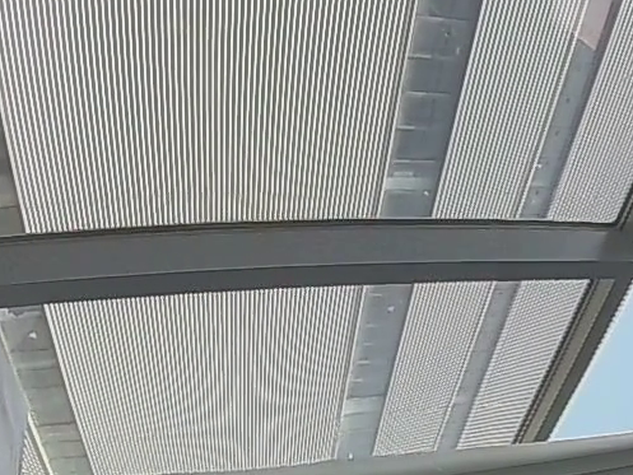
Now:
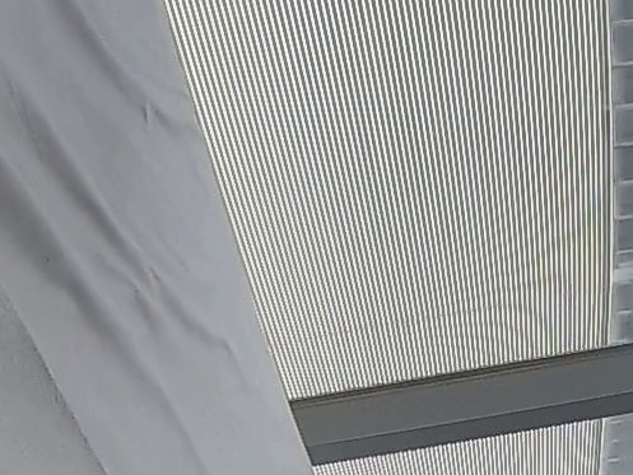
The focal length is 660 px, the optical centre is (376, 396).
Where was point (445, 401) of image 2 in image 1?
[138, 252]
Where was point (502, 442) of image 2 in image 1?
[194, 301]
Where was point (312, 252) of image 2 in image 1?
[10, 77]
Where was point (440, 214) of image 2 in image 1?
[148, 53]
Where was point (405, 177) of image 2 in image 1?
[116, 8]
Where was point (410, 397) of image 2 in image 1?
[104, 245]
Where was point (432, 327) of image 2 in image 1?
[132, 173]
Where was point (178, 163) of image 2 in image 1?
out of view
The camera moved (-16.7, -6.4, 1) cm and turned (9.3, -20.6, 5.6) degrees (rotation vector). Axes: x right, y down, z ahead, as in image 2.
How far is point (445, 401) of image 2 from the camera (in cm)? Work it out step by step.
Same point in image 1: (138, 252)
Lens distortion: too large to triangulate
Estimated depth ≈ 150.4 cm
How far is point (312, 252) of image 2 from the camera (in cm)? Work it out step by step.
Same point in image 1: (10, 77)
Lens distortion: too large to triangulate
Estimated depth ≈ 131.9 cm
